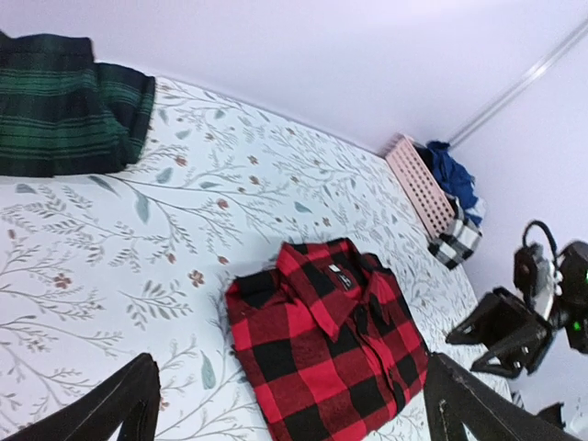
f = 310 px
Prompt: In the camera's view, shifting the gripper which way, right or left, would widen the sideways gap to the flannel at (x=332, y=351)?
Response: Left

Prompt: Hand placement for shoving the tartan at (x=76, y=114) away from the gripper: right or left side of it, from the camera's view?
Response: Right

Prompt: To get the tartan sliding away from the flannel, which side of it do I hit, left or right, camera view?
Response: Right

